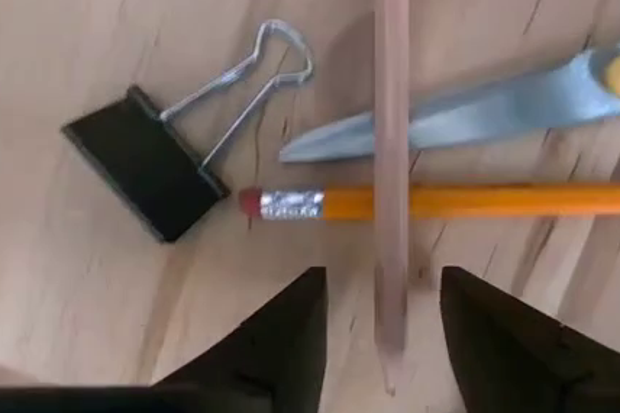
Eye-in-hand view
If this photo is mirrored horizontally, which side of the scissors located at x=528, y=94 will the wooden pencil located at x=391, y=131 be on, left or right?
right

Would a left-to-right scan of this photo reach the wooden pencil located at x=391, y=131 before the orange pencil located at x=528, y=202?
yes

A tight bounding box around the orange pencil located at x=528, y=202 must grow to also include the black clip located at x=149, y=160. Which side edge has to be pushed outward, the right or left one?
left

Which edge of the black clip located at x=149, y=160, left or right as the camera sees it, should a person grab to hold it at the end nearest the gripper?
right

